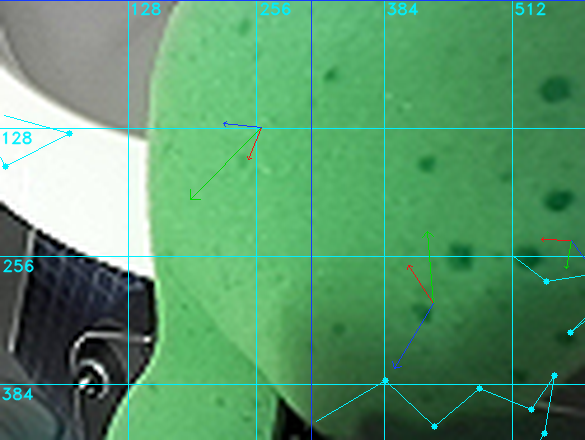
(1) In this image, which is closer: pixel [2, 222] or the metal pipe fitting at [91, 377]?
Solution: The metal pipe fitting at [91, 377].
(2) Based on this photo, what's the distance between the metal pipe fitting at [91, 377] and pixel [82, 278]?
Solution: Approximately 468 mm.
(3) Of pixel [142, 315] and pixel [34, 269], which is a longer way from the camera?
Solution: Pixel [34, 269].
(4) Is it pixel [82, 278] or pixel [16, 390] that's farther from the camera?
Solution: Pixel [82, 278].
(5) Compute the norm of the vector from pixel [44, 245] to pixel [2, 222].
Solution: Approximately 113 mm.
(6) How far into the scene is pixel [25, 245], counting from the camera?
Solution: Approximately 934 mm.
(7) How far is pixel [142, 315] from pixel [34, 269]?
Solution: Approximately 618 mm.
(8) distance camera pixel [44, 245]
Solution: Approximately 928 mm.
